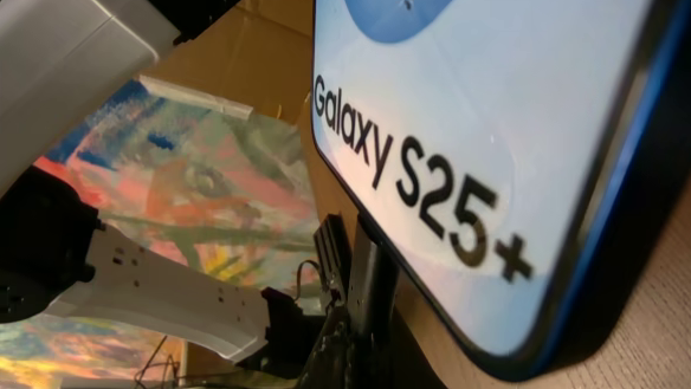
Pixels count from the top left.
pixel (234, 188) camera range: 106.9 centimetres
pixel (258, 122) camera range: 93.3 centimetres
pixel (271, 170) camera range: 105.1 centimetres
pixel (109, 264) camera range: 31.9 centimetres
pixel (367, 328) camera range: 7.7 centimetres
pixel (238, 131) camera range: 93.8 centimetres
